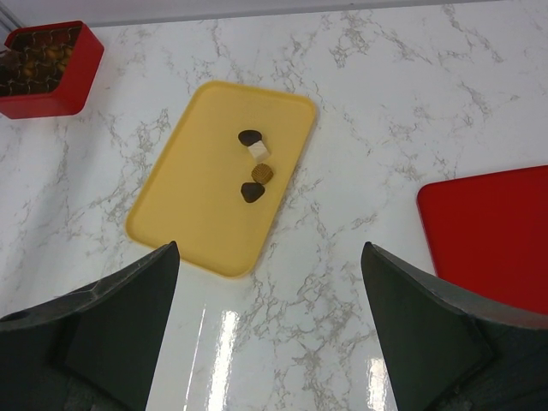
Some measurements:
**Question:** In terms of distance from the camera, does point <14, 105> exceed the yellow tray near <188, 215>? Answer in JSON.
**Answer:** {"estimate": true}

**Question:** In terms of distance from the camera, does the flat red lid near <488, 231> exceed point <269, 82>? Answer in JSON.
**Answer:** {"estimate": false}

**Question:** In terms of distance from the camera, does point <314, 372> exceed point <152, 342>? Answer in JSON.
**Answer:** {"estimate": true}

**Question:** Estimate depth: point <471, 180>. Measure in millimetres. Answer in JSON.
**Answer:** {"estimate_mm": 434}

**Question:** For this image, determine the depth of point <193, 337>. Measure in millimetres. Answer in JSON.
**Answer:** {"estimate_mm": 435}

